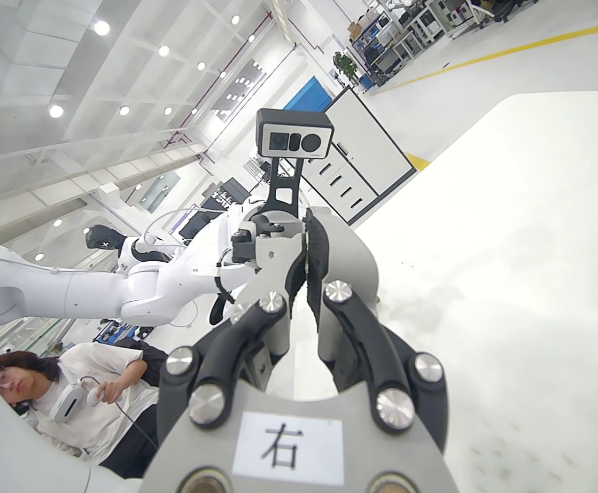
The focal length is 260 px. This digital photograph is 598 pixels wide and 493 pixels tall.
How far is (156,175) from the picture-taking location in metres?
5.267

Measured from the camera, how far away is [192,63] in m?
4.737

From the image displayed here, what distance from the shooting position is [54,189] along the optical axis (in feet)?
11.787

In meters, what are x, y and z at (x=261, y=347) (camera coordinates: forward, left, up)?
(0.082, 0.012, -0.032)

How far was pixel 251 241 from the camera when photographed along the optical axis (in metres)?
0.195

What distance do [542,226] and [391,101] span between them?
4842mm

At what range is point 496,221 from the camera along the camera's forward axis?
1.013ft

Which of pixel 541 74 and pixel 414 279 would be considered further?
pixel 541 74

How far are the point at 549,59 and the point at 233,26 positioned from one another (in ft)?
18.172

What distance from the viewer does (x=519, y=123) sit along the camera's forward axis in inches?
15.21

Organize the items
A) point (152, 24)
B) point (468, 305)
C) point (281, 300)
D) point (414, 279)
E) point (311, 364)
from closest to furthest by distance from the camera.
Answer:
point (281, 300) < point (468, 305) < point (414, 279) < point (311, 364) < point (152, 24)

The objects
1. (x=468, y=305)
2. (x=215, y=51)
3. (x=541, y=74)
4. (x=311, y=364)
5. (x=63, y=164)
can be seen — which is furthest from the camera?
(x=215, y=51)

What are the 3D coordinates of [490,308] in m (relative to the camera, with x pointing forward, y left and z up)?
(0.247, -0.183, -0.059)

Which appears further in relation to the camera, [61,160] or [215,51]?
[215,51]

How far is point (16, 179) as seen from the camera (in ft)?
10.429

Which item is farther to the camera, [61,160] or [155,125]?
[155,125]

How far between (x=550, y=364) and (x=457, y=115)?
271.9 cm

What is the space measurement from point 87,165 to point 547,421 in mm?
5824

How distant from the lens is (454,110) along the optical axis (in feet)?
7.693

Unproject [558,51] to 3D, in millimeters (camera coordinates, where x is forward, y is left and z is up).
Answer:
(1655, -1896, 1408)

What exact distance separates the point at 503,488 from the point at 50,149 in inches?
205.83

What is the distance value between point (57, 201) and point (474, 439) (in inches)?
199.73

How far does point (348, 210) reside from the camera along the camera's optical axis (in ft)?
6.765
